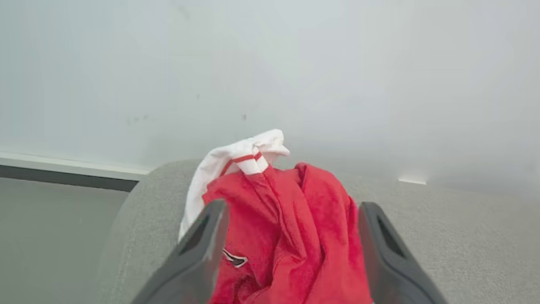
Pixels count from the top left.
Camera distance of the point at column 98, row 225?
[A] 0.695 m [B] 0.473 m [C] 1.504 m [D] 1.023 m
[A] 0.695 m
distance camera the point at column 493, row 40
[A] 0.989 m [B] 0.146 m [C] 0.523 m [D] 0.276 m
[C] 0.523 m
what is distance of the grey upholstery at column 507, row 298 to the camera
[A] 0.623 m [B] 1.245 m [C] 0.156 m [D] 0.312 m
[D] 0.312 m
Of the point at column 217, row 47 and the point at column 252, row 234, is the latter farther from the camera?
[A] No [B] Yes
[A] No
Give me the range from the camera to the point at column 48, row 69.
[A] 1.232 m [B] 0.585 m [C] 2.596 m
[B] 0.585 m
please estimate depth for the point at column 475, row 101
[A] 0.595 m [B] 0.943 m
[A] 0.595 m
